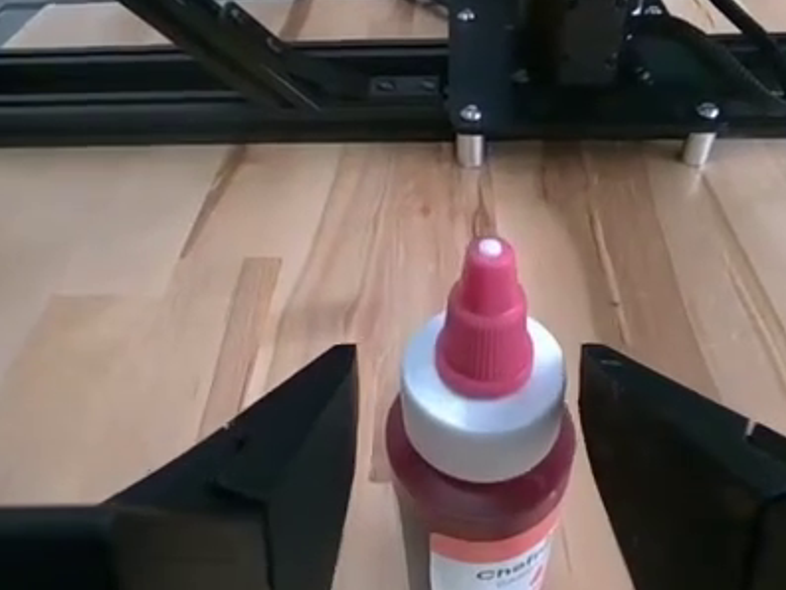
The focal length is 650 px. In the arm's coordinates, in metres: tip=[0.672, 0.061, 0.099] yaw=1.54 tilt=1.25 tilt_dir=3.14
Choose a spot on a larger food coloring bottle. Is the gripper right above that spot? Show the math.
Larger food coloring bottle: pixel (478, 466)
Where the gripper would land: (478, 371)
Gap right in the picture ≈ -0.002 m
Gap up in the picture ≈ -0.014 m
Picture right, in the arm's axes = (cos(yaw), sin(yaw)) = (cos(1.54), sin(1.54)) = (0.031, 1.000)
Picture up, in the arm's axes = (-sin(yaw), cos(yaw)) = (-1.000, 0.031)
Move = gap right × picture right + gap up × picture up = -0.002 × (0.031, 1.000) + (-0.014) × (-1.000, 0.031) = (0.014, -0.002) m
New position = tip + move = (0.672, 0.061) + (0.014, -0.002) = (0.686, 0.059) m
Distance to move = √(0.014² + (-0.002)²) = 0.014 m
Lined up (within 0.02 m)? 0.014 < 0.02, so yes
